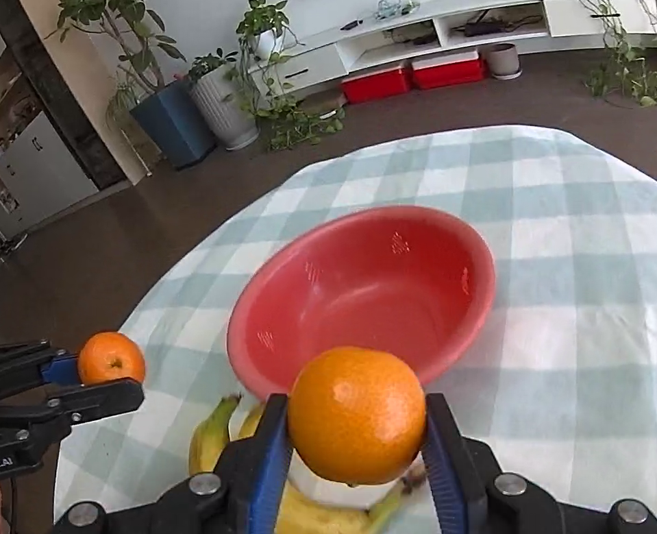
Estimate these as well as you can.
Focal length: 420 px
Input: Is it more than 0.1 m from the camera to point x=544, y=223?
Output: Yes
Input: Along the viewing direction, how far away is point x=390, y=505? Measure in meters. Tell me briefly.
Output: The z-distance from the camera to point x=390, y=505 is 0.2 m.
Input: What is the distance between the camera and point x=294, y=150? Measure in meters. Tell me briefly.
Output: The picture puts point x=294, y=150 at a depth of 2.0 m.
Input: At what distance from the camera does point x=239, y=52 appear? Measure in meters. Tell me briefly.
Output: Point x=239, y=52 sits 2.2 m from the camera.
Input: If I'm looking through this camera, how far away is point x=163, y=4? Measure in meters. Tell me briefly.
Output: Point x=163, y=4 sits 2.1 m from the camera.
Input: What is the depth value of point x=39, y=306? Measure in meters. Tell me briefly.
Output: The camera is separated from point x=39, y=306 by 2.3 m.
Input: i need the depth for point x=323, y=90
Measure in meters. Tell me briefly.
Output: The distance between the lens and point x=323, y=90 is 2.2 m.
